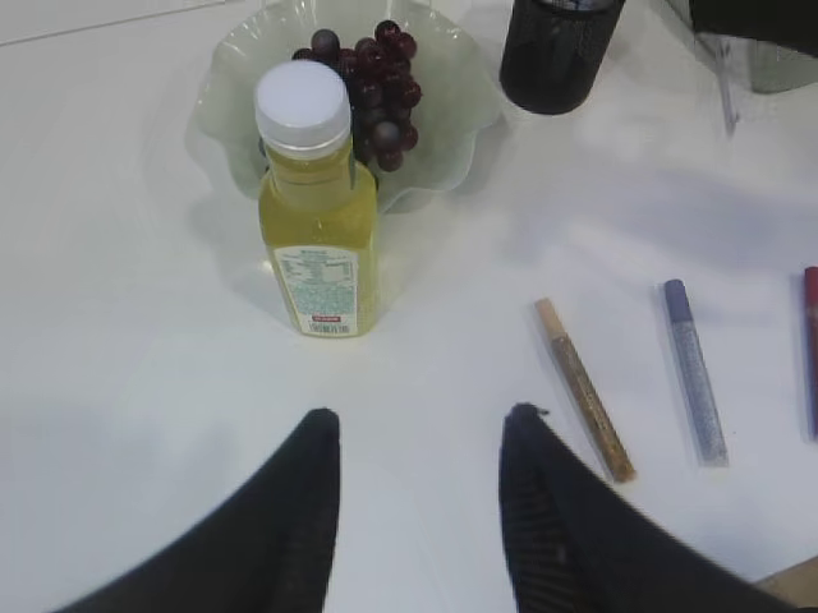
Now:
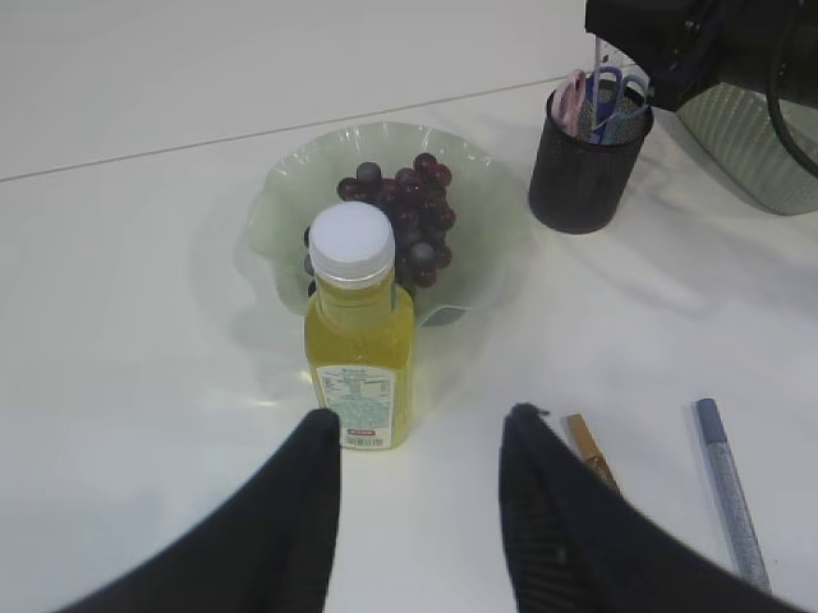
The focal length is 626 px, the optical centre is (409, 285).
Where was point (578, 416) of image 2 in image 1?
[546, 301]
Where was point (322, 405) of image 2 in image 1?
[284, 291]
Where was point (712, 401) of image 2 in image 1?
[680, 282]
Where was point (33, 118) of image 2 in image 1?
out of view
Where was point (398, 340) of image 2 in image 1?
[359, 219]
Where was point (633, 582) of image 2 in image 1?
on the gripper
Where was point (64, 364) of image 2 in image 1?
[8, 257]
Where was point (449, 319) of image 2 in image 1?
[416, 206]
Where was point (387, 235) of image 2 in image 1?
[342, 97]
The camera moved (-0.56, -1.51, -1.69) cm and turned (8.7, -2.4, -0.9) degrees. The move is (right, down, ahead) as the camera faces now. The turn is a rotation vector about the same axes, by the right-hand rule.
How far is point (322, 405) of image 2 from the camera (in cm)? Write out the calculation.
Same point in image 1: (284, 291)
Lens distortion: small
With the camera's turn undone = (284, 291) rotated by (-8.7, 2.4, 0.9) degrees = (309, 385)
Disparity in y = 385 − 405 = -20 px
Pixels from centre = 385 − 285 = 100 px
Depth = (focal length × move down − pixels from centre × move ahead) ÷ disparity = (626 × (-1.51) − 100 × (-1.69)) ÷ (-20) = (-945.26 − (-169)) ÷ (-20) = -776.26 ÷ (-20) = 38.8 cm
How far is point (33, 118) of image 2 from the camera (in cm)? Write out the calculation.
Same point in image 1: out of view, so can't triangulate
Depth by eye ≈ 64.5 cm
